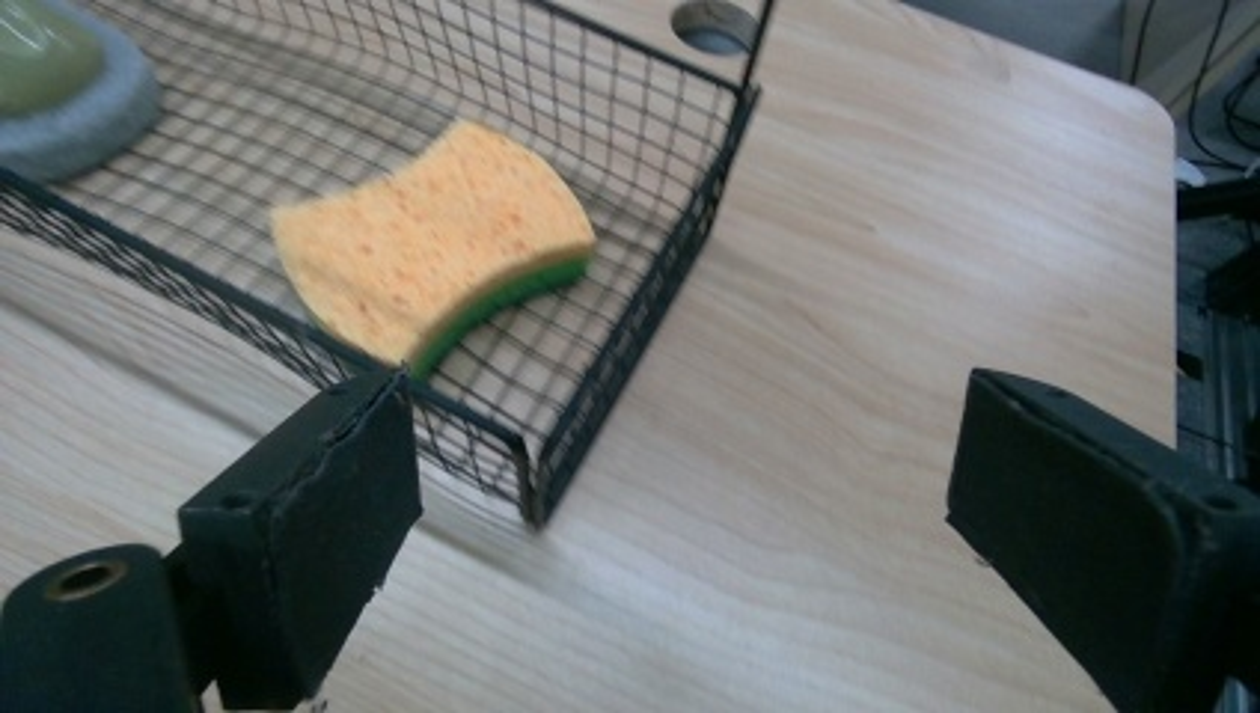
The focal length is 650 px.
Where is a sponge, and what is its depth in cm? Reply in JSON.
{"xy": [456, 236], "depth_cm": 22.4}
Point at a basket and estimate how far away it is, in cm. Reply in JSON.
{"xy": [316, 87], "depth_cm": 29.2}
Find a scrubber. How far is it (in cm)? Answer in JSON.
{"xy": [81, 90], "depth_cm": 24.7}
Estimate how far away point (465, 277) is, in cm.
21.7
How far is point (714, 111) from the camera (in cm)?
31.5
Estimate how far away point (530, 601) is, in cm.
19.7
